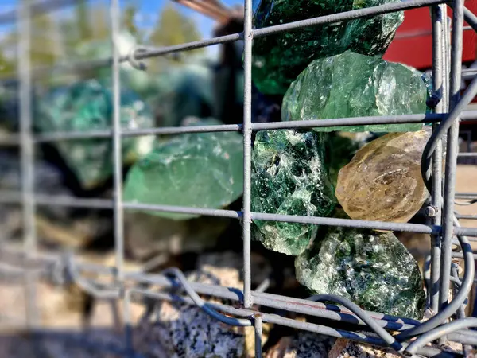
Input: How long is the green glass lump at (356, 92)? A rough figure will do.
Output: 3 in
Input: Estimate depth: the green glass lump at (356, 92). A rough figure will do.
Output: 10 in
